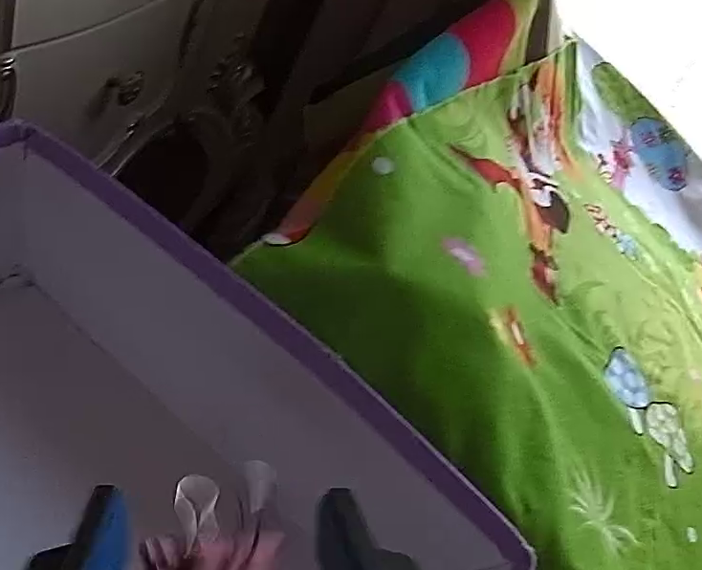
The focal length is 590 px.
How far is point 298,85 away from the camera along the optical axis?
1.905 ft

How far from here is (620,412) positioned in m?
0.319

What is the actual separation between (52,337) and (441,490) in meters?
0.217

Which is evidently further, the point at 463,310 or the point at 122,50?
the point at 122,50

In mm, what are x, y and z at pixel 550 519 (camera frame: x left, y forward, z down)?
(-92, 235, 98)

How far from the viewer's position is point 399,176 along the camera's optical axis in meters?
0.278

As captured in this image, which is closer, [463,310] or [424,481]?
[424,481]

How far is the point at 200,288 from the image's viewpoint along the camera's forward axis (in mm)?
233

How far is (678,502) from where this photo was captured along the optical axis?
30.8 cm

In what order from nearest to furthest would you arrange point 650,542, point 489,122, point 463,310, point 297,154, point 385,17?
point 463,310, point 650,542, point 489,122, point 385,17, point 297,154

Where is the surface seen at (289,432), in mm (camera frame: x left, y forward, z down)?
(27, 258, 66)

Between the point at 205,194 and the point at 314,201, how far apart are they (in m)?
0.403

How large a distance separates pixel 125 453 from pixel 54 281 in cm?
10.2

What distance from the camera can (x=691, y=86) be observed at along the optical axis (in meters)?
0.652

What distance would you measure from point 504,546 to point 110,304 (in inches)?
8.46

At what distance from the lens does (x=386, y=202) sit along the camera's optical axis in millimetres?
266

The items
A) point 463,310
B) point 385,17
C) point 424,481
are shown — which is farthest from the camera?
point 385,17

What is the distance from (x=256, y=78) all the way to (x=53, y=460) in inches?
17.52

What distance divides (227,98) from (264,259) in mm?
376

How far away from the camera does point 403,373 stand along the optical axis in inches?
9.33

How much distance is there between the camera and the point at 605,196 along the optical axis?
528 mm

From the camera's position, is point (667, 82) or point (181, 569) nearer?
point (181, 569)

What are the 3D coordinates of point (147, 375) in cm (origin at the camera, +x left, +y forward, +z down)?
(10.6, 29.4, 4.7)
